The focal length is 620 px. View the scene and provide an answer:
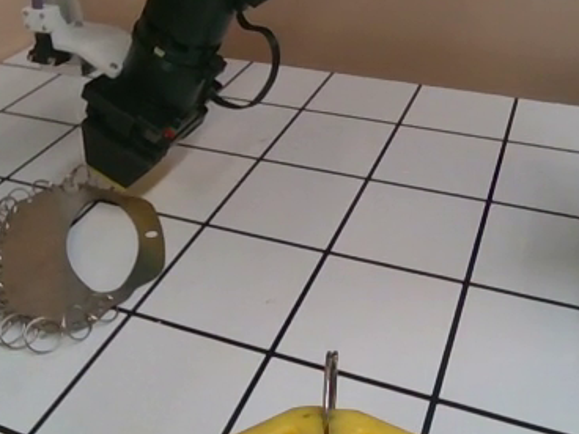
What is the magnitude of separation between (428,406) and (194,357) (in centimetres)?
14.1

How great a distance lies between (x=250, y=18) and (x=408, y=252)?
445mm

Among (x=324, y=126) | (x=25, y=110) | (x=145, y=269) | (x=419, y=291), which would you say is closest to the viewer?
(x=419, y=291)

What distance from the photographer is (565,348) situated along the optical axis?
36.6 cm

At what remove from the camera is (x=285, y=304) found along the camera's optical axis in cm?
40.9

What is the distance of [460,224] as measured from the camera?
0.47 metres

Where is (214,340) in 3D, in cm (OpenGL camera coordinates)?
(-4.6, -7.6, -38.7)

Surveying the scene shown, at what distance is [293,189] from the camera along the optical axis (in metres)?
0.51

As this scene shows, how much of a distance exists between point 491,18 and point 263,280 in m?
0.41

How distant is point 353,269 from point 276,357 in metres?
0.09

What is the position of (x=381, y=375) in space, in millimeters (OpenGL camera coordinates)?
(53, -91, -358)

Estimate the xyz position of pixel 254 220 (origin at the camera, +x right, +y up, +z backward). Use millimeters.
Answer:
(-27, -3, -483)

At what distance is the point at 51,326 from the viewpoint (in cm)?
40.5

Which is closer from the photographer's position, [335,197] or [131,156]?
[131,156]

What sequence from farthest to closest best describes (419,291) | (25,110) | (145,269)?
(25,110) > (145,269) > (419,291)

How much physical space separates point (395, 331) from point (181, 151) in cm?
28.2

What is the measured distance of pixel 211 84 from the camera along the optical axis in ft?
1.50

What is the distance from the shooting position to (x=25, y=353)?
1.274 feet

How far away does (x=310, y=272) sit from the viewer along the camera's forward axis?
1.416 feet

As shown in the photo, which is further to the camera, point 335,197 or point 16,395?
point 335,197

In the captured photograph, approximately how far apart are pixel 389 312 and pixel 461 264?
70 millimetres

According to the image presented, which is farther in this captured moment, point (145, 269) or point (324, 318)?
point (145, 269)

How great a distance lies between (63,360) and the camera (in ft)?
1.25
